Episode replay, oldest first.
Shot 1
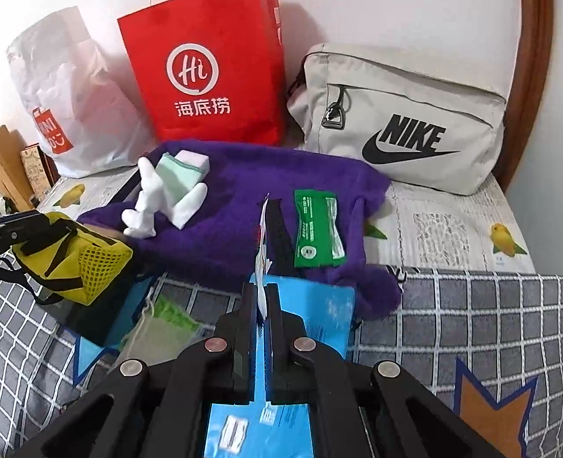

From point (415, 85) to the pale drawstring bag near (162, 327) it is 17 inches.
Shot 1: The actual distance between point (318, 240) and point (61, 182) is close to 22 inches.
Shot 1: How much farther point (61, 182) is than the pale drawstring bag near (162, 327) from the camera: 9 inches.
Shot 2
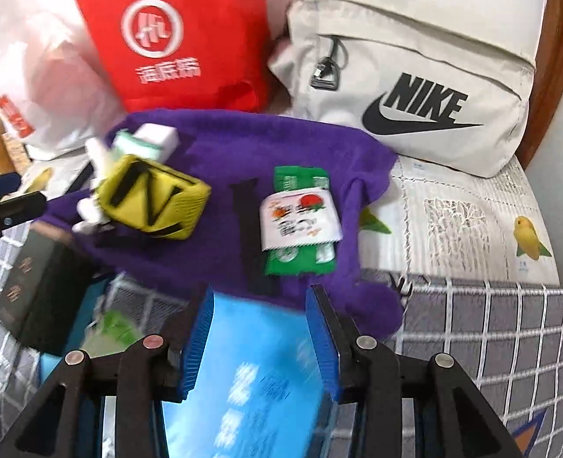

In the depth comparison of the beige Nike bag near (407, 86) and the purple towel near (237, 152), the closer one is the beige Nike bag.
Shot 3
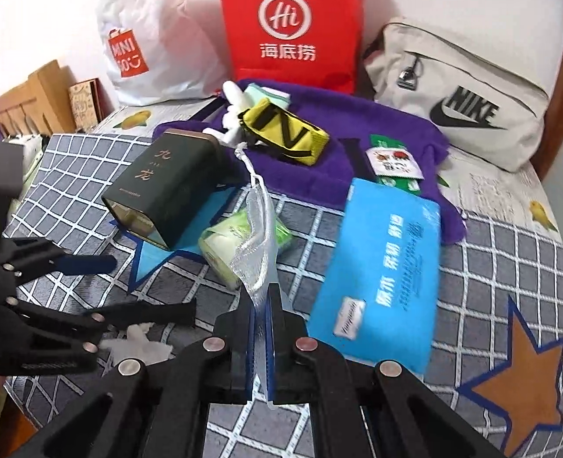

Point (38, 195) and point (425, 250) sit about 21 inches from each other.
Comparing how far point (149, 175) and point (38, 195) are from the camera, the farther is point (38, 195).
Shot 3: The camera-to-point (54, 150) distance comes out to 15 inches.
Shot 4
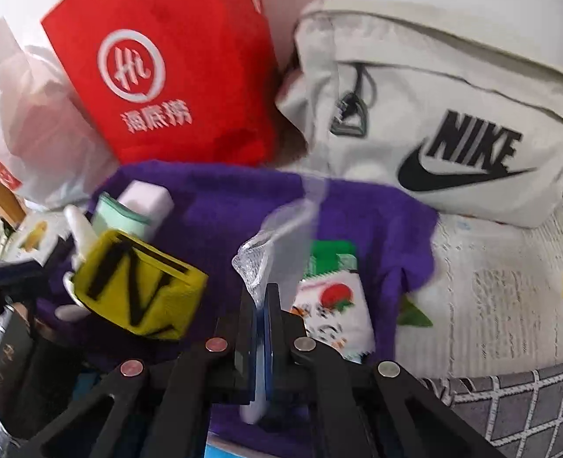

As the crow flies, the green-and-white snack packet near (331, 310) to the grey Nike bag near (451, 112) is 7 inches.
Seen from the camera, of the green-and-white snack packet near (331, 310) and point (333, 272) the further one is point (333, 272).
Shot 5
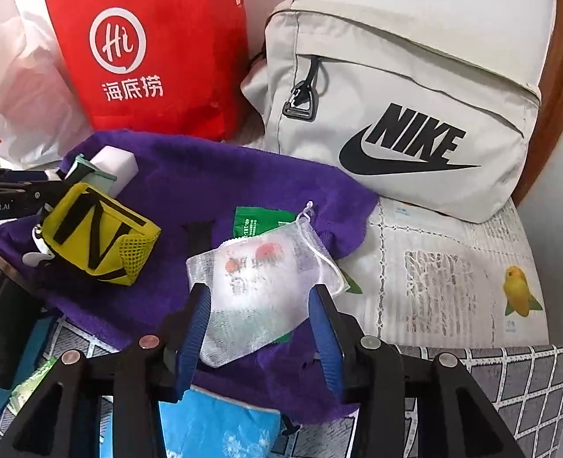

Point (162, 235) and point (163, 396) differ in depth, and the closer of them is point (163, 396).
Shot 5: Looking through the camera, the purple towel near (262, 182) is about 10 inches away.
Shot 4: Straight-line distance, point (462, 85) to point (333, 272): 7 inches.
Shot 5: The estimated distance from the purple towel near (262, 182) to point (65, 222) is 8 inches.
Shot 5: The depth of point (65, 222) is 7 inches.
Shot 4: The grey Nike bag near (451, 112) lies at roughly 7 inches from the camera.
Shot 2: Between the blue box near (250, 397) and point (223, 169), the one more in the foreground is the blue box near (250, 397).
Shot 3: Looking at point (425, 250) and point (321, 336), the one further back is point (425, 250).
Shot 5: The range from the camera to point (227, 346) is 6 inches.
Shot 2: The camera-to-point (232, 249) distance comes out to 9 inches.
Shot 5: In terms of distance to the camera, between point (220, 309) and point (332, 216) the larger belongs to point (332, 216).
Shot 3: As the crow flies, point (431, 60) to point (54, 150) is 27 inches.
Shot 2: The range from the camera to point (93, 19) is 8 inches.
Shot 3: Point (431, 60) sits 12 inches from the camera.
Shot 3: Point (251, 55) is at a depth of 16 inches.
